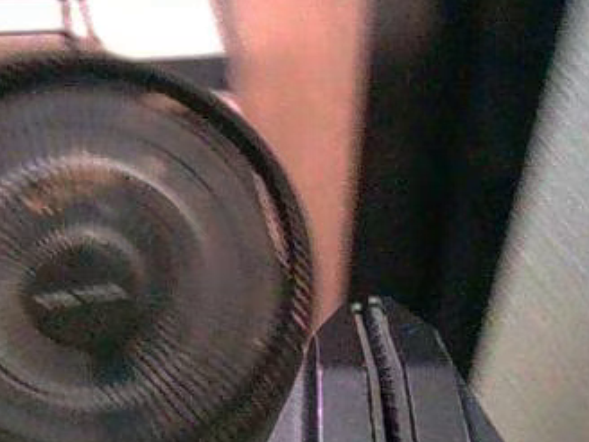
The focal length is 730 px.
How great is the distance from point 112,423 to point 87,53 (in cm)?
27.7

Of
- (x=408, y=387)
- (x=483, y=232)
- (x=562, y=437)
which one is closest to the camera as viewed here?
(x=408, y=387)

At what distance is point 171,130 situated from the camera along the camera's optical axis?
52.6 centimetres

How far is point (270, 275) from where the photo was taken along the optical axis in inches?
21.44

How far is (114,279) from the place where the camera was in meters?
0.54

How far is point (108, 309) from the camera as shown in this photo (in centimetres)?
54.1

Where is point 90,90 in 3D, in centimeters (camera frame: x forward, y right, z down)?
(51.8, -14.5, -9.2)

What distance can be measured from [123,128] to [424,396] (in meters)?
0.47

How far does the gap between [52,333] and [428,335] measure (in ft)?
1.62

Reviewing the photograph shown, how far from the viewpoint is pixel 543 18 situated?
0.27m

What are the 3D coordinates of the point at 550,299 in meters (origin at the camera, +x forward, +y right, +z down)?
(0.331, 0.116, 0.036)

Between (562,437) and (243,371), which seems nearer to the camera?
(562,437)

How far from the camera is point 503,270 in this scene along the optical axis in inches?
13.04

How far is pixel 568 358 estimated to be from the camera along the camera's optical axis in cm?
35.8

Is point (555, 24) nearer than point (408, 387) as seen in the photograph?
No

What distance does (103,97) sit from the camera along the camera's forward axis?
0.52 metres

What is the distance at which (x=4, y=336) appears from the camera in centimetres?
53.3

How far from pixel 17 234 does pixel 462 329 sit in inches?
13.00

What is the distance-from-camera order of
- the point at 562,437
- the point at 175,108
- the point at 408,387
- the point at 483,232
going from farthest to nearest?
1. the point at 175,108
2. the point at 562,437
3. the point at 483,232
4. the point at 408,387

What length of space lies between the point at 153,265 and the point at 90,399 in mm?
117

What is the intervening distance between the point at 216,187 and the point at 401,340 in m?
0.45

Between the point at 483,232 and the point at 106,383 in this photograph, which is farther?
the point at 106,383

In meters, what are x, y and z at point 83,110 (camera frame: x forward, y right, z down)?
(0.521, -0.151, -0.078)
